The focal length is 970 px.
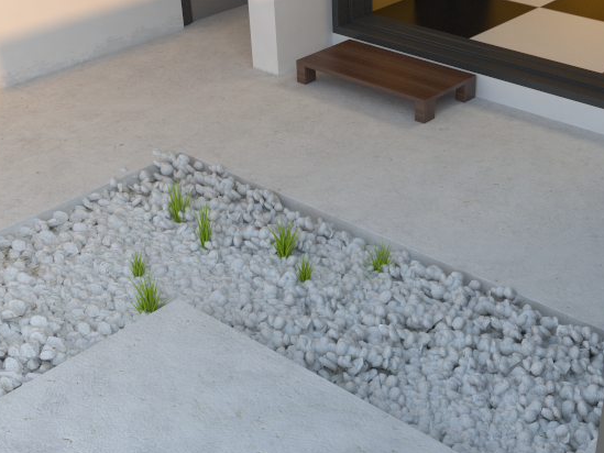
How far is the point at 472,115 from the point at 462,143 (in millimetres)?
265

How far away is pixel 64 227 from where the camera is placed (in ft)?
10.9

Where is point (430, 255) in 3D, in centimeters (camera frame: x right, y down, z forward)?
(40, 9, 300)

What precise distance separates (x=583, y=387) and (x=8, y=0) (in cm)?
299

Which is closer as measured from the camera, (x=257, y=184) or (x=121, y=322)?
(x=121, y=322)

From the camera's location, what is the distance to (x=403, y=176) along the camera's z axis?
3476 mm

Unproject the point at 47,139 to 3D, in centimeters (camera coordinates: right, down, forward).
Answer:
(-98, -34, 387)

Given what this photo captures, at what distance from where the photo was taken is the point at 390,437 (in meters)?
2.21

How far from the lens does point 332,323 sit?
2700 mm

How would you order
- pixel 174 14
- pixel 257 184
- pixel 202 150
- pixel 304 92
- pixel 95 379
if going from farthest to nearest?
1. pixel 174 14
2. pixel 304 92
3. pixel 202 150
4. pixel 257 184
5. pixel 95 379

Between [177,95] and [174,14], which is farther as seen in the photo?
[174,14]

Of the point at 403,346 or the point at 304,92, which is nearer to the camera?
the point at 403,346

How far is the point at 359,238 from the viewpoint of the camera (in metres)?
3.20

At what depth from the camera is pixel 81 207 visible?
3442mm

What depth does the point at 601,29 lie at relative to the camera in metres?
4.37

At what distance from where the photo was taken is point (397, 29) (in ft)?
14.5

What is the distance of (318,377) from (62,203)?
4.56ft

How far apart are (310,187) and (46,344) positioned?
1.14 meters

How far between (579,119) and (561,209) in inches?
27.2

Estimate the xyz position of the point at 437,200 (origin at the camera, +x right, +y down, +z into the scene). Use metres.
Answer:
(0.46, -0.09, 3.31)

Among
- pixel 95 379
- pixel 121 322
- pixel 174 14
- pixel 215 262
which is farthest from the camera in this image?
pixel 174 14

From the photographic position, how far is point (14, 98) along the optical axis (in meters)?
4.25

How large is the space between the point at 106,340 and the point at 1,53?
6.97 feet
